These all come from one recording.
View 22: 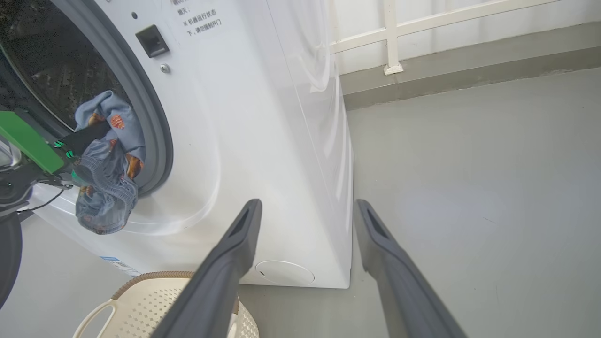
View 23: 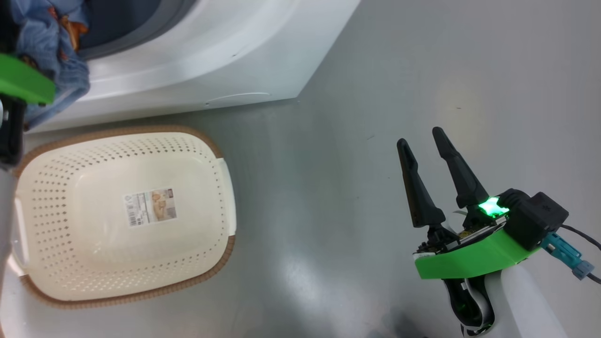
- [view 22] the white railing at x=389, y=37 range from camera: 76.1 cm
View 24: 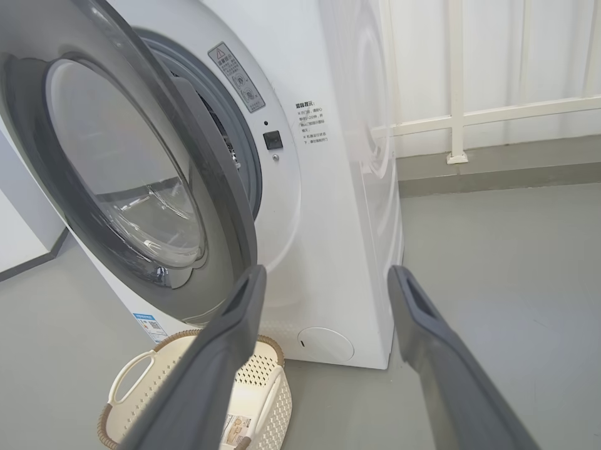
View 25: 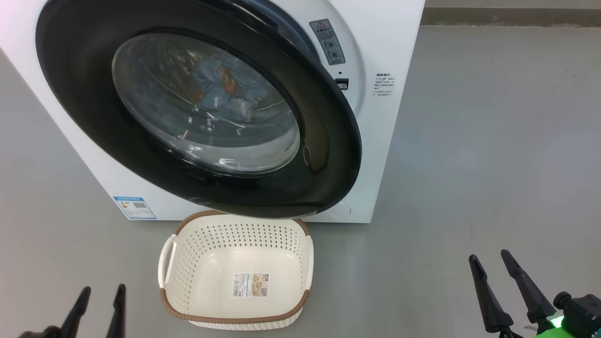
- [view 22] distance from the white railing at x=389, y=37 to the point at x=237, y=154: 78.0 cm
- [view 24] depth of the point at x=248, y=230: 28.2 cm
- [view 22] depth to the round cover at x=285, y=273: 37.1 cm
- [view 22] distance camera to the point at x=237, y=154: 22.1 cm
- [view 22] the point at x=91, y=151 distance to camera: 25.6 cm
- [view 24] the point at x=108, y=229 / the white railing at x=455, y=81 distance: 95.9 cm
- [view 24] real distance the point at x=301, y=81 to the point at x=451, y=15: 77.2 cm
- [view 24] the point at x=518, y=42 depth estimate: 82.1 cm
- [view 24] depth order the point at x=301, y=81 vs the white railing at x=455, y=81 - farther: the white railing at x=455, y=81
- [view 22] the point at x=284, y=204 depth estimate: 25.6 cm
